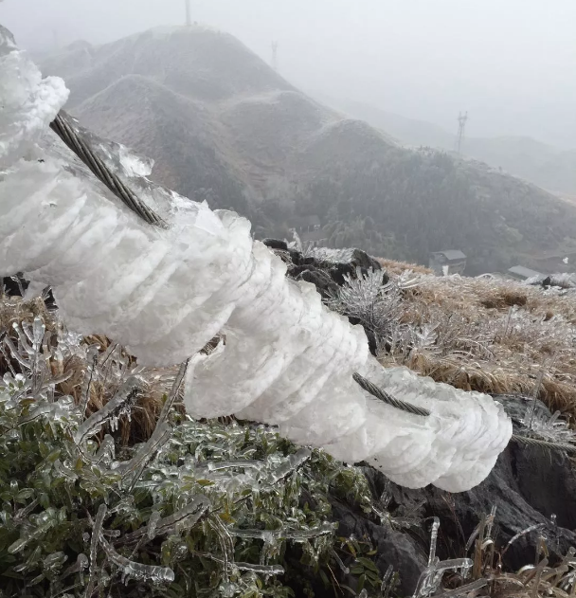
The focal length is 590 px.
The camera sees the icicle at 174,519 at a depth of 94 centimetres.
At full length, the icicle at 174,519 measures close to 15 centimetres.
